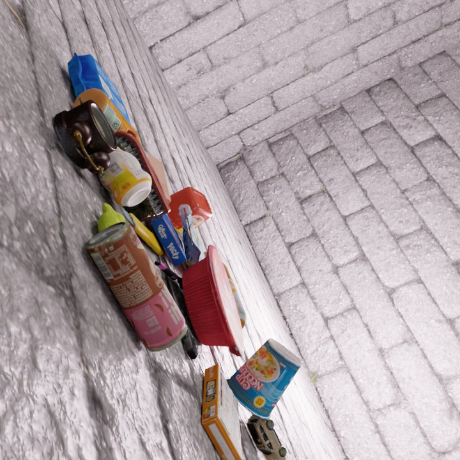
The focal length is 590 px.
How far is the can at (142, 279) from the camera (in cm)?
67.2
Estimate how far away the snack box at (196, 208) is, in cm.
121.2
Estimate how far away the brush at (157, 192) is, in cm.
92.0
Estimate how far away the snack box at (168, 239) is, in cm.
103.2
